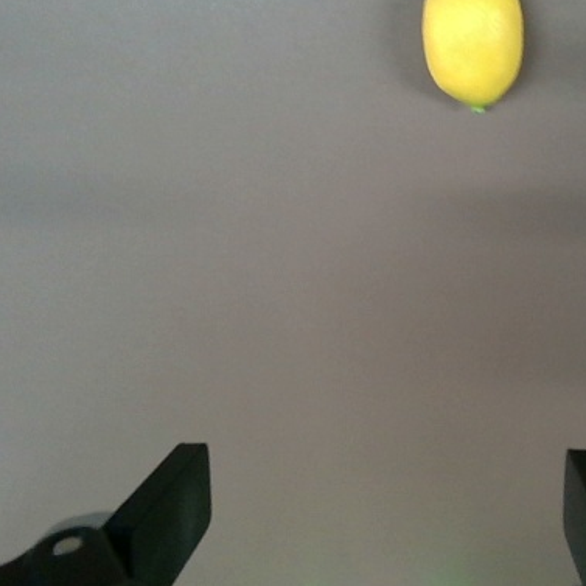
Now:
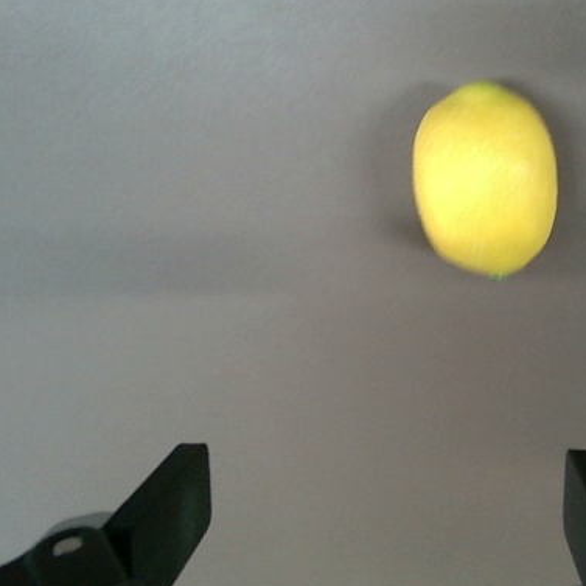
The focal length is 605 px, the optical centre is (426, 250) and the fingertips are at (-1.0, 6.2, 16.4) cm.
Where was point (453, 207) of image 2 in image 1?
[451, 46]
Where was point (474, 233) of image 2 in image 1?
[465, 71]
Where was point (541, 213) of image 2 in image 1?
[512, 55]
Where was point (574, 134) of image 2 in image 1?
out of view
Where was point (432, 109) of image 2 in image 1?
out of view
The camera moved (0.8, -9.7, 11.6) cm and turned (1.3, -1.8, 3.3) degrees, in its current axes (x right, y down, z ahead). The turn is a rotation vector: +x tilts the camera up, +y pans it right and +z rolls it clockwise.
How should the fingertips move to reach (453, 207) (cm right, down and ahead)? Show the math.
Same point in image 1: (451, 46)
Lens distortion: small
Without the rotation = (451, 46) rotated by (-1.3, 1.8, -3.3) degrees = (458, 59)
Shift in y = 59 − 207 = -148 px
Pixels from centre = 59 − 250 = -191 px
Depth = (focal length × move down − pixels from centre × move ahead) ÷ shift = (605 × (-9.7) − (-191) × 11.6) ÷ (-148) = (-5868.5 − (-2215.6)) ÷ (-148) = -3652.9 ÷ (-148) = 24.7 cm
Right of the camera = (x − centre x) × depth ÷ focal length = (453 − 426) × 24.7 ÷ 605 = 1.1 cm
Down from the camera = (y − centre y) × depth ÷ focal length = (207 − 250) × 24.7 ÷ 605 = -1.8 cm
From the fingertips = (right, down, depth) − fingertips = (1.1, -1.8, 24.7) − (-1.0, 6.2, 16.4) = (2.1, -8.0, 8.3) cm
If I closed now, would that point be between the fingertips? no
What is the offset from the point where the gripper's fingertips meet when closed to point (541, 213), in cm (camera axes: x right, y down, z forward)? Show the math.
Same point in image 1: (512, 55)
Lens distortion: small
Without the rotation = (512, 55) rotated by (-1.3, 1.8, -3.3) degrees = (520, 64)
Shift in y = 64 − 213 = -149 px
Pixels from centre = 64 − 250 = -186 px
Depth = (focal length × move down − pixels from centre × move ahead) ÷ shift = (605 × (-9.7) − (-186) × 11.6) ÷ (-149) = (-5868.5 − (-2157.6)) ÷ (-149) = -3710.9 ÷ (-149) = 24.9 cm
Right of the camera = (x − centre x) × depth ÷ focal length = (541 − 426) × 24.9 ÷ 605 = 4.7 cm
Down from the camera = (y − centre y) × depth ÷ focal length = (213 − 250) × 24.9 ÷ 605 = -1.5 cm
From the fingertips = (right, down, depth) − fingertips = (4.7, -1.5, 24.9) − (-1.0, 6.2, 16.4) = (5.7, -7.7, 8.5) cm
If I closed now, would that point be between the fingertips? no
